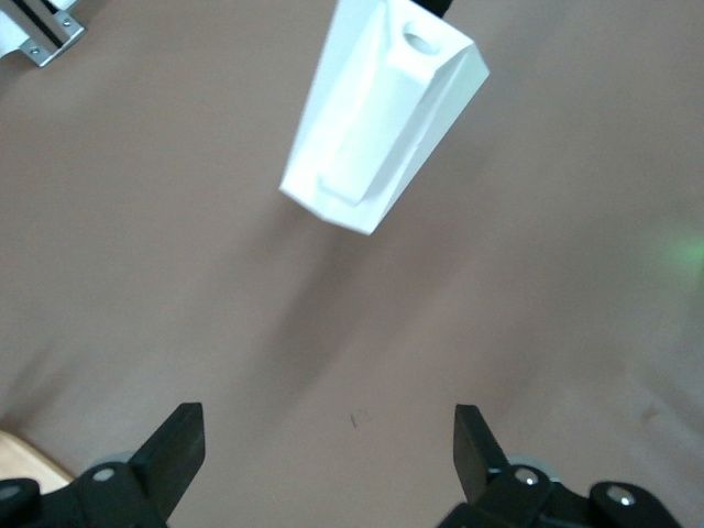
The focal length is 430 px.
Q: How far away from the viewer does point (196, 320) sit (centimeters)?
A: The depth of point (196, 320) is 58.2 centimetres.
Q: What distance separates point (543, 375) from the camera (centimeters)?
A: The estimated depth of point (543, 375) from the camera is 63.1 centimetres.
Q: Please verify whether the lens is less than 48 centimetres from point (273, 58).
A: nope
